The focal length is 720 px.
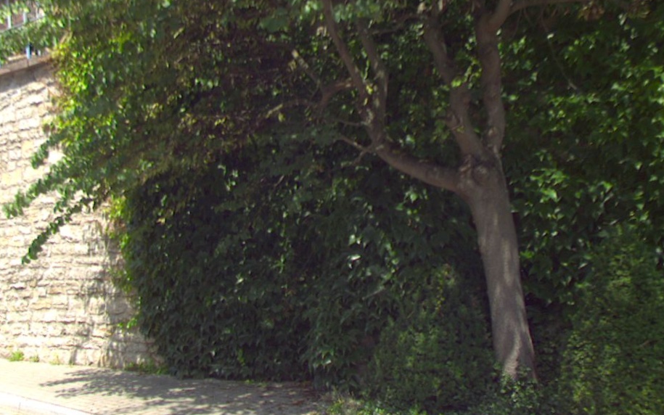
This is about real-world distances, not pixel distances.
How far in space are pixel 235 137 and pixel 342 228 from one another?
1.39 m

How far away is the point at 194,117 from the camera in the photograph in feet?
21.9

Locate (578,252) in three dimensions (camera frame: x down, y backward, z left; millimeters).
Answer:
(398, -6709, -2144)

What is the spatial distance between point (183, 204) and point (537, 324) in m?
3.88

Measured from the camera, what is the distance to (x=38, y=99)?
969 centimetres

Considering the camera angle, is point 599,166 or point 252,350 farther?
point 252,350

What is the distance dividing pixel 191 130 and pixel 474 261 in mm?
2801

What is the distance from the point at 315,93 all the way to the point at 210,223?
5.89ft

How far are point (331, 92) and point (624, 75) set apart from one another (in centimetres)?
266

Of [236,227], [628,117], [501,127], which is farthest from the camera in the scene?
[236,227]

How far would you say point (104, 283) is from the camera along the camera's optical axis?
28.8 feet

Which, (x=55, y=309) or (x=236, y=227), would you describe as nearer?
(x=236, y=227)

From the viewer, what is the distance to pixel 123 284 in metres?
8.59

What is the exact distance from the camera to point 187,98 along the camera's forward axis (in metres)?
8.01

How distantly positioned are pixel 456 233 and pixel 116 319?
4.48 m

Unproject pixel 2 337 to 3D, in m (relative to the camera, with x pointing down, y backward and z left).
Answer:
(1.78, -9.75, 4.70)

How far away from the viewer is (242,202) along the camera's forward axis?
790cm

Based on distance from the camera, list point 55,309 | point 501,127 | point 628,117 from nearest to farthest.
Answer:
1. point 628,117
2. point 501,127
3. point 55,309

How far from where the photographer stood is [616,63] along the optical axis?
6.77 meters

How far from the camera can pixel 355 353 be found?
6.45 metres

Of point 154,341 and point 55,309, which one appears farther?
point 55,309

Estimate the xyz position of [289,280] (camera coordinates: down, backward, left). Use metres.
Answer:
(0.73, -7.43, 0.45)

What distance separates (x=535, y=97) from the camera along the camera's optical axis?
698 cm
